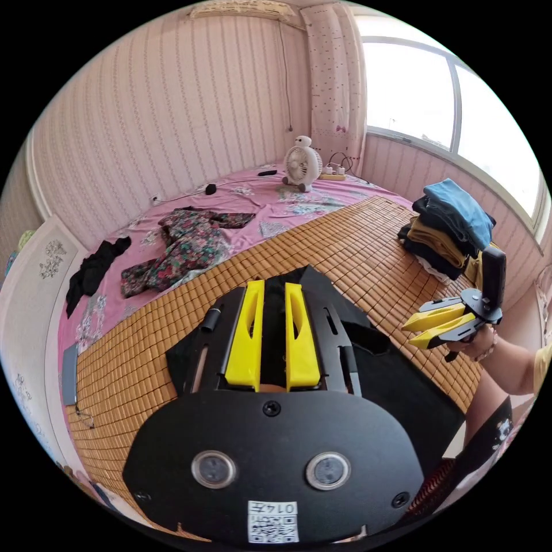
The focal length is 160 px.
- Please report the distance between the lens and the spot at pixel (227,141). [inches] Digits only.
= 39.6
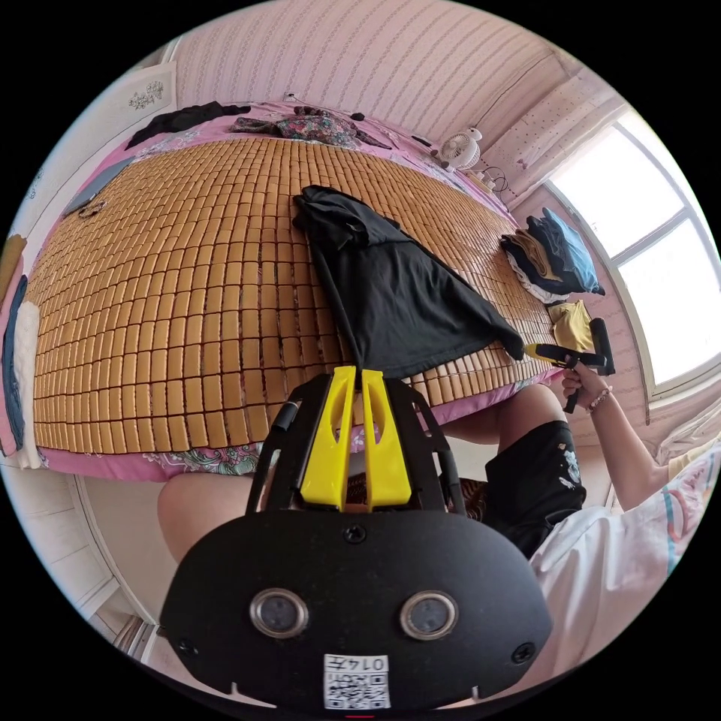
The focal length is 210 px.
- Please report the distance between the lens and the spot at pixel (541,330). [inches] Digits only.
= 20.3
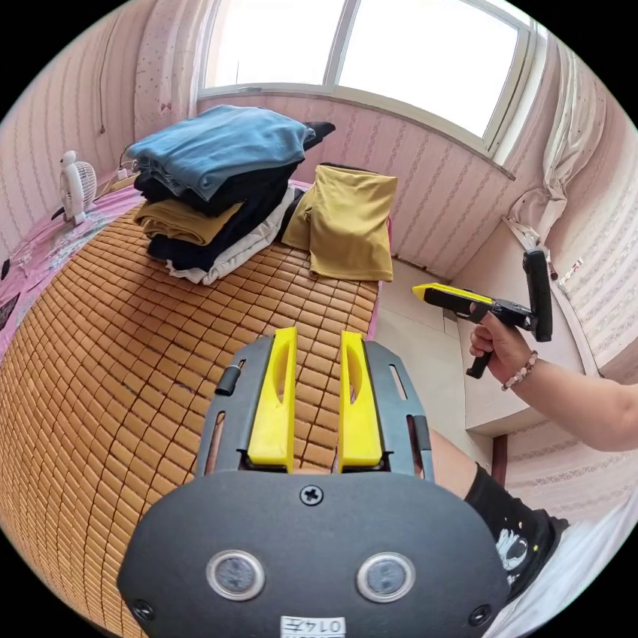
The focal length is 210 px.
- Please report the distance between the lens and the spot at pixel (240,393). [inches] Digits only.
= 3.0
